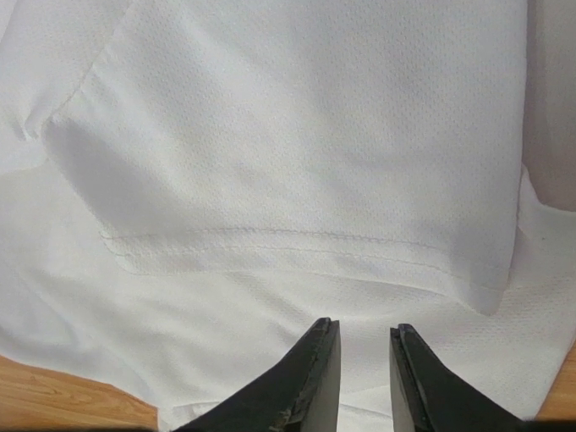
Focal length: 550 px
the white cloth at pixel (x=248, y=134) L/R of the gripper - left
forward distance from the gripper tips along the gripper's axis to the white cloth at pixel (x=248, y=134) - 0.068m
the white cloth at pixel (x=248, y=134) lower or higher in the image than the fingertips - higher
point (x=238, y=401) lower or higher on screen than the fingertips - lower
